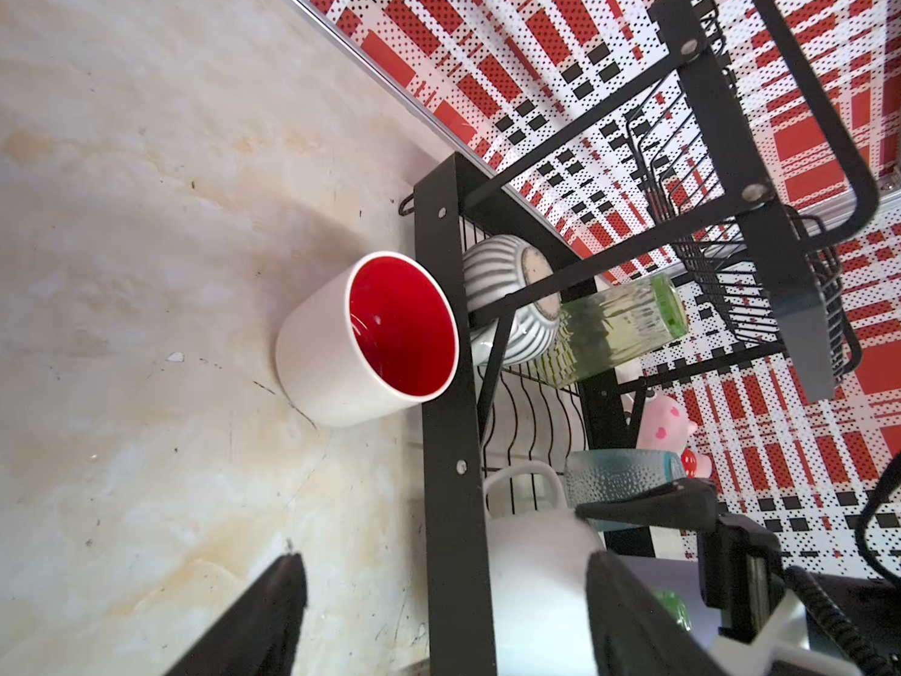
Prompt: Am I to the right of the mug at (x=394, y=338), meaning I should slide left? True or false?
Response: True.

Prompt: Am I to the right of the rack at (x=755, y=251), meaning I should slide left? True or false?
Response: False.

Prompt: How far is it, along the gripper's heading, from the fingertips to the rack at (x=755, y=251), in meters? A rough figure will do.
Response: 0.12 m.

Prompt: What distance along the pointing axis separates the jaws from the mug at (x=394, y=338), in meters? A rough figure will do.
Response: 0.20 m.

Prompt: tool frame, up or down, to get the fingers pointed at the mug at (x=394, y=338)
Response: Down.

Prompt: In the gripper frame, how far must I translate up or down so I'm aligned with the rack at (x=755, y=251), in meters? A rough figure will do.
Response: 0.04 m up.

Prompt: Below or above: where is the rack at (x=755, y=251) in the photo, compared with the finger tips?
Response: Above.

